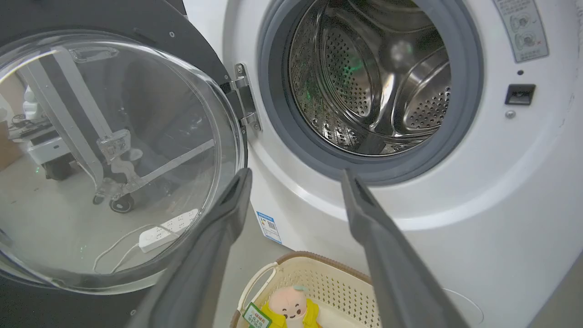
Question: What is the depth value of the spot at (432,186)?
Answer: approx. 32.6 centimeters

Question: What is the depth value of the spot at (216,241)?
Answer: approx. 7.5 centimeters

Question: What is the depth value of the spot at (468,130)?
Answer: approx. 26.6 centimeters

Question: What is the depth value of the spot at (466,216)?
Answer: approx. 29.9 centimeters

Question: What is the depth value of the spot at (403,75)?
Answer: approx. 59.2 centimeters

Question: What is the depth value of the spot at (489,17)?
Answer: approx. 20.4 centimeters

